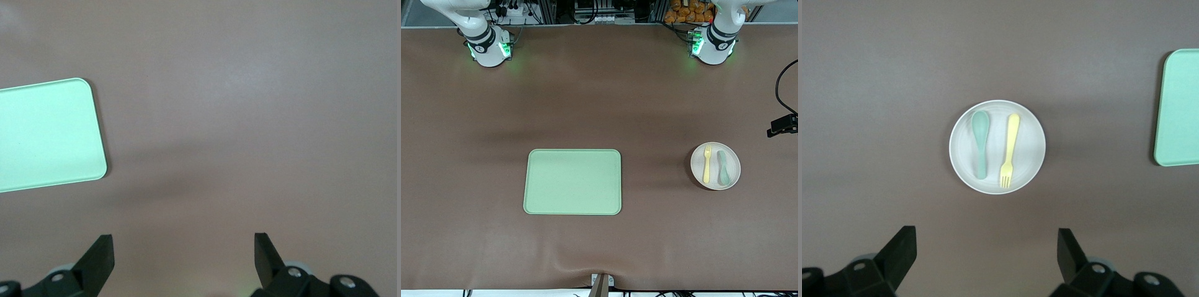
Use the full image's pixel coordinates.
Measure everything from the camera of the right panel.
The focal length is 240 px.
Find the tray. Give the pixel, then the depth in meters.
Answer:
(1178,116), 0.554 meters

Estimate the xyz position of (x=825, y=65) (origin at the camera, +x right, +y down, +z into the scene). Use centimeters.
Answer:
(-32.9, -16.0, 44.2)

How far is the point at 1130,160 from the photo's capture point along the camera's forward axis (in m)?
0.571

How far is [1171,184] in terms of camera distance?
0.600 metres

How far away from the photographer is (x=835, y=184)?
0.491 meters

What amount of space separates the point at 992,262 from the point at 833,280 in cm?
52.5

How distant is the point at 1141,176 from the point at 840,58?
697 mm

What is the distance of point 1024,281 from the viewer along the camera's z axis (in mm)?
602

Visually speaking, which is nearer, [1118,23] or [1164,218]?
[1118,23]

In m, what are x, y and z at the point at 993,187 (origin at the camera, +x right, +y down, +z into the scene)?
(-0.019, 0.081, 0.531)

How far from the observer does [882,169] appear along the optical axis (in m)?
0.497

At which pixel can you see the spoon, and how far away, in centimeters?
[981,142], 49.8 centimeters

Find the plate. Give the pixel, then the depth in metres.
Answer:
(997, 179), 0.533 metres

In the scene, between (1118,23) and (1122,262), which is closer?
(1118,23)

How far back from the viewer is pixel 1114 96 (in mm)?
531

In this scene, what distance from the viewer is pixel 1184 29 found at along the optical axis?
0.520 m

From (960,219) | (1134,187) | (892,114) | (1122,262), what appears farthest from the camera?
(1122,262)

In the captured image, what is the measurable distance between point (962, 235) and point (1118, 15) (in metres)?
0.587

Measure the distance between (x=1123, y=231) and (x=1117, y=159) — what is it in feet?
0.638

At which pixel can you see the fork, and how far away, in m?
(1010, 149), 0.514 m

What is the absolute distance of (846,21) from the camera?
0.432 metres
